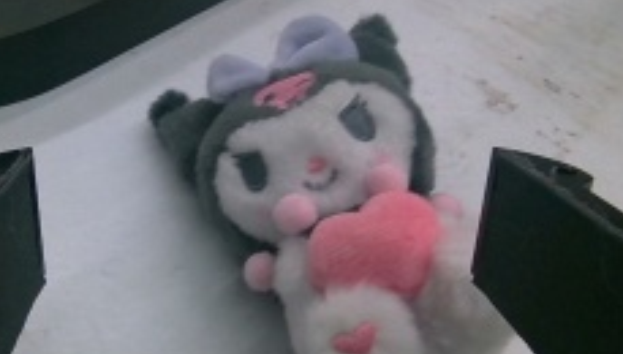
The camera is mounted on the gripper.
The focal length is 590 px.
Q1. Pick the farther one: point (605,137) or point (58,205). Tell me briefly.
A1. In this photo, of point (605,137) and point (58,205), the more distant one is point (605,137).

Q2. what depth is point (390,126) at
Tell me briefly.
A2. Point (390,126) is at a depth of 0.157 meters.

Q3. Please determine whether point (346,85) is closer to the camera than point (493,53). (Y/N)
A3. Y

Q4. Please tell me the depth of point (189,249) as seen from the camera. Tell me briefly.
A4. From where the picture was taken, point (189,249) is about 0.183 meters away.

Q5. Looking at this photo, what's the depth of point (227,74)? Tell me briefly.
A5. In camera coordinates, point (227,74) has a depth of 0.179 meters.

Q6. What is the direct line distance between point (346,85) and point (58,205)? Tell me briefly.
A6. In the real scene, point (346,85) and point (58,205) are separated by 0.100 meters, point to point.

